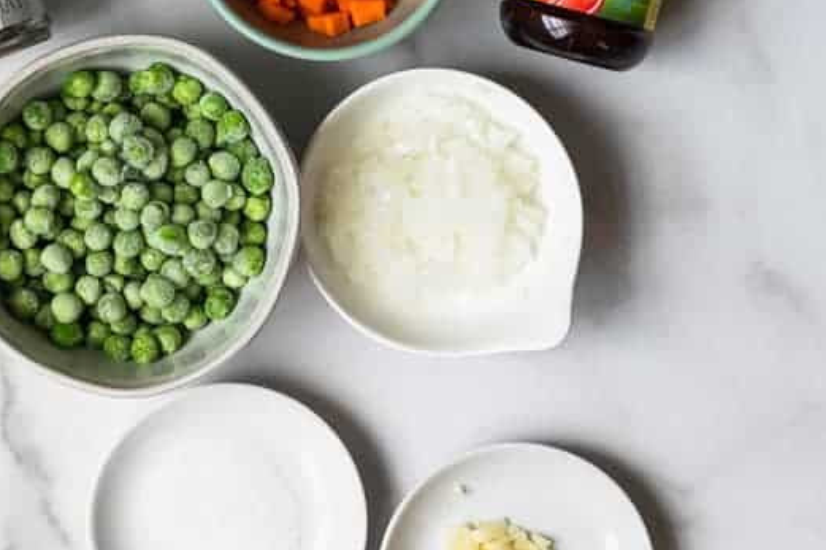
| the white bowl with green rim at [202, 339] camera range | 28.5 in |
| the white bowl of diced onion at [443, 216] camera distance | 28.6 in |
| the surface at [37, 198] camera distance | 28.1 in |
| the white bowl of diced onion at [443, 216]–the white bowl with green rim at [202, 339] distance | 3.7 in |
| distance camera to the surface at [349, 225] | 28.8 in |
